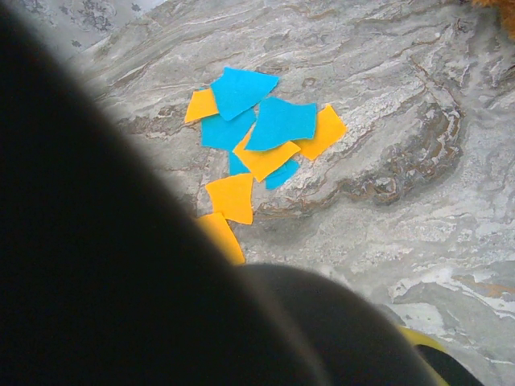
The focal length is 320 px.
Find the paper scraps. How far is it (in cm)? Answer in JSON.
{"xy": [259, 137], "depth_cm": 30.9}
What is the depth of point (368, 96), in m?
0.293
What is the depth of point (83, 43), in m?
0.496
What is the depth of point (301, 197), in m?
0.281
